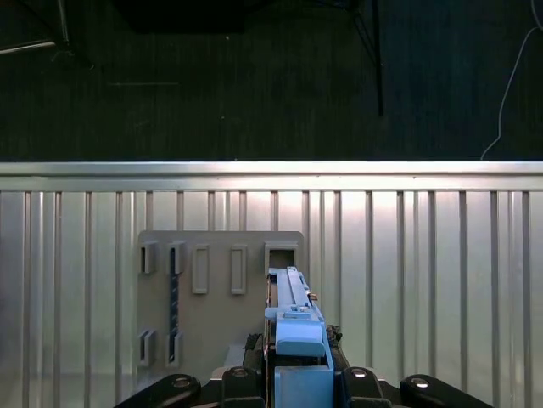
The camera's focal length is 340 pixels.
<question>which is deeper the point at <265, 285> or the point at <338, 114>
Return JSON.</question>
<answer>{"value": "point at <338, 114>"}</answer>
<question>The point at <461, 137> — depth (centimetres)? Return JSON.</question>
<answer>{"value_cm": 124}</answer>
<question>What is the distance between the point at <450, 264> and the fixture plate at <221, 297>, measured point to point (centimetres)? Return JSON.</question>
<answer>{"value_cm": 29}</answer>
